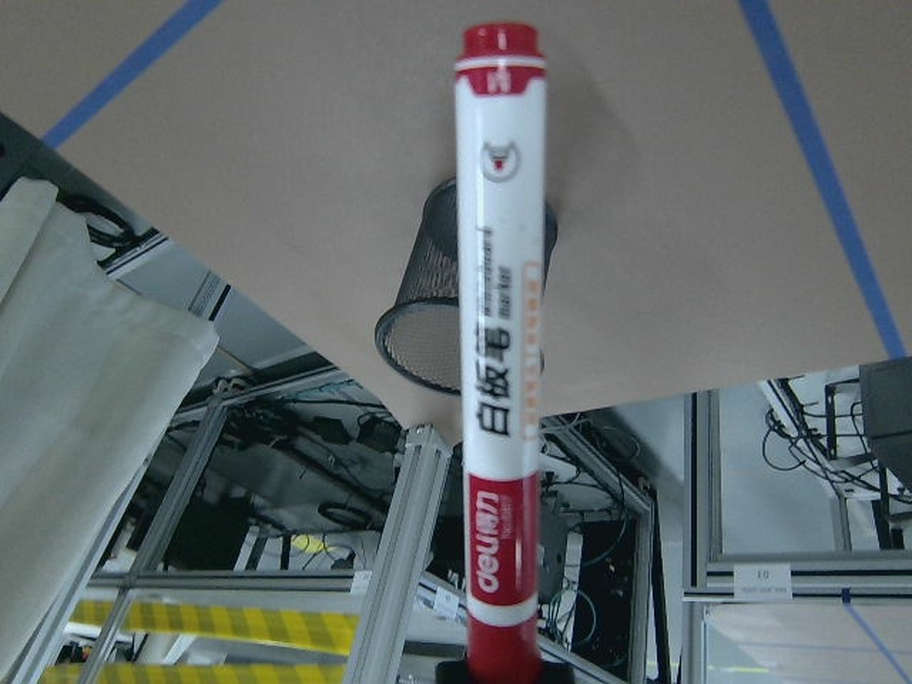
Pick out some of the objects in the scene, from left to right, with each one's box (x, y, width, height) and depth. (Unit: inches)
1. aluminum frame: [343, 426, 107, 258]; 23.0 in
2. aluminum frame: [681, 390, 231, 294]; 39.7 in

